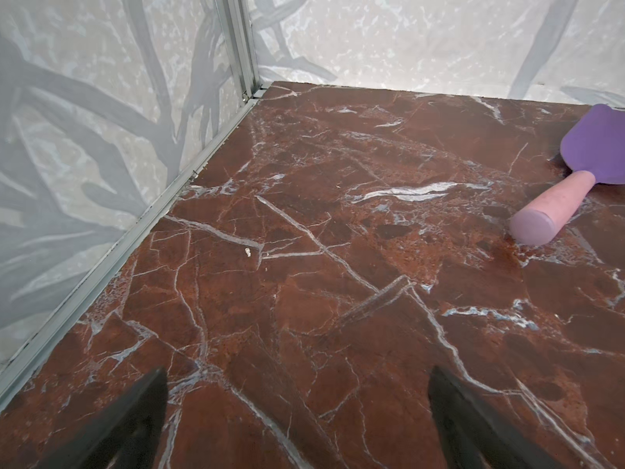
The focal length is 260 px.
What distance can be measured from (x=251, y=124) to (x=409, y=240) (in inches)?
9.41

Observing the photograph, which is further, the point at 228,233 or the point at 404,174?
the point at 404,174

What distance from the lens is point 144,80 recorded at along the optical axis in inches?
11.19

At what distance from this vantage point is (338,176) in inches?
10.60

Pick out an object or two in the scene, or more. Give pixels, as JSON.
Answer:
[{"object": "purple scoop", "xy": [613, 150]}]

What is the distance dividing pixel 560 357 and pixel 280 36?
0.458m

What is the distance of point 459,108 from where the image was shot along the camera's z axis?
1.103ft

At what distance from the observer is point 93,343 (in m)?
0.174

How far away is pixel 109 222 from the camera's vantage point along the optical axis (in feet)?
0.911

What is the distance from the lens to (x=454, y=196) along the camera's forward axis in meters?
0.245

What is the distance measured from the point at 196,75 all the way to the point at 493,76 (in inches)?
15.58

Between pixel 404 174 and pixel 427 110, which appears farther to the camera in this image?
pixel 427 110

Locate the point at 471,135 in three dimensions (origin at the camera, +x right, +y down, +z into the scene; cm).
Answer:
(17.4, -10.1, 30.0)

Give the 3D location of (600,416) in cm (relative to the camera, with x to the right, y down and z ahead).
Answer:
(15.0, 8.9, 14.7)

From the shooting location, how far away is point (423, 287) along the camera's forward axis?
0.634ft

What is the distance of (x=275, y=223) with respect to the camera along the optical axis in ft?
0.769

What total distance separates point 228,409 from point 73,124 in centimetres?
26.7

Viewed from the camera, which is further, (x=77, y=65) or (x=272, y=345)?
(x=77, y=65)
